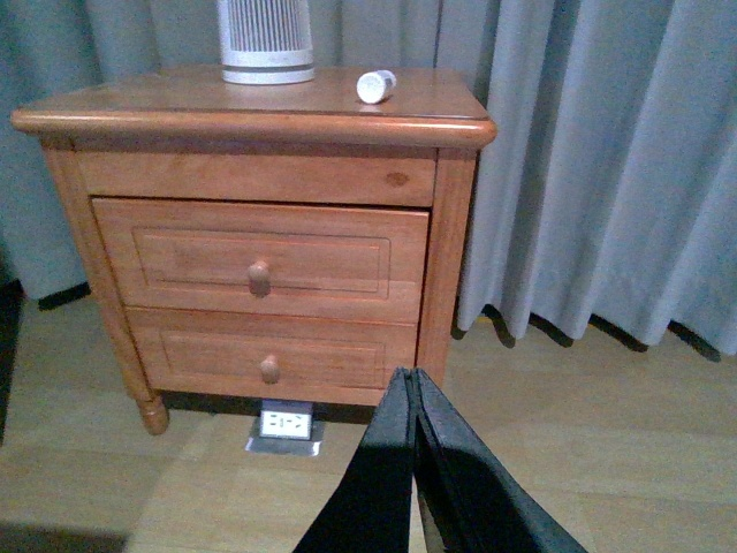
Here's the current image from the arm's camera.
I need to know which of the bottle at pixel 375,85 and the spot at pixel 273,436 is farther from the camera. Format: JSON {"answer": "spot at pixel 273,436"}
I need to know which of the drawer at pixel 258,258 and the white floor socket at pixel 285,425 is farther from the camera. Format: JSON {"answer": "white floor socket"}
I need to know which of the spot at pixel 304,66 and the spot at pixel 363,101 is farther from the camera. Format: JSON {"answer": "spot at pixel 304,66"}
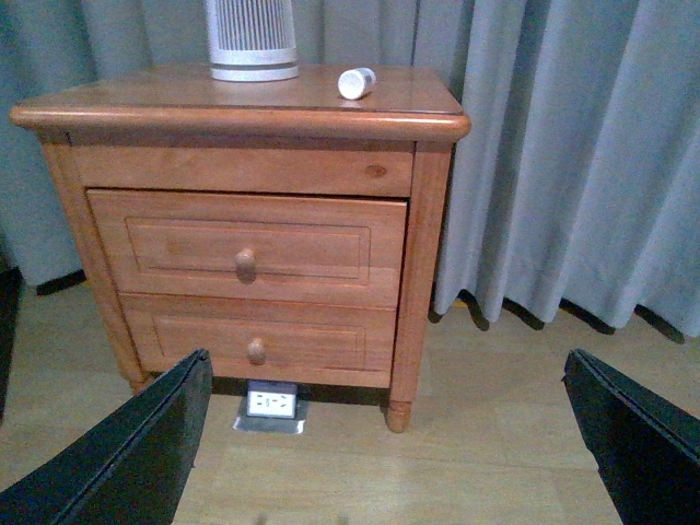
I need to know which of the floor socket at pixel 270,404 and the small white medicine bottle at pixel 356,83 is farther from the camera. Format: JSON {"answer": "floor socket"}
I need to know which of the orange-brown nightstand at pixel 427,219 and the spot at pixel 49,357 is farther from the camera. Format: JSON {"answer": "spot at pixel 49,357"}
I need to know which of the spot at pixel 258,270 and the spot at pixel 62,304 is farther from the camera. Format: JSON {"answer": "spot at pixel 62,304"}
